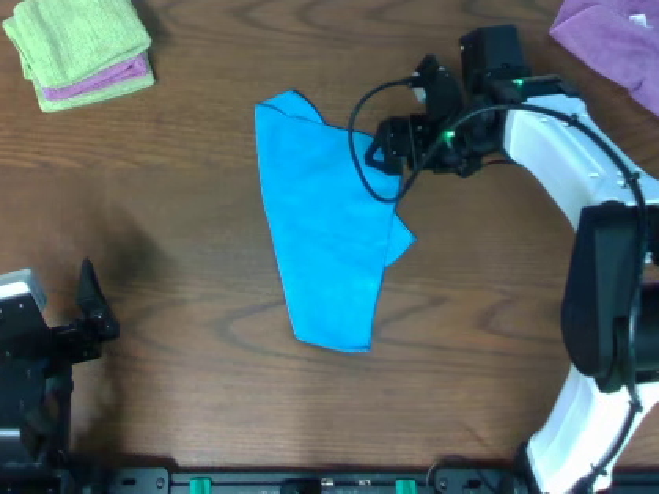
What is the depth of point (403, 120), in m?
0.83
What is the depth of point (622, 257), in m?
0.48
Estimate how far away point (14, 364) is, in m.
0.59
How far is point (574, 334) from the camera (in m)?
0.53
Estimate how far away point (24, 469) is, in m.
0.61
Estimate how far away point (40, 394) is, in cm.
57.9
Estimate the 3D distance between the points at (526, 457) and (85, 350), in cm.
44.4
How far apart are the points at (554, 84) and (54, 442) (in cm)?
55.7
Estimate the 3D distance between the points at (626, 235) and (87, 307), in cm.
48.4
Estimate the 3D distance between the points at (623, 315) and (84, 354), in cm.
49.6
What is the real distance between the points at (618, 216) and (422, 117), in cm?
36.0
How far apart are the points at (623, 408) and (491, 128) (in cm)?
27.4
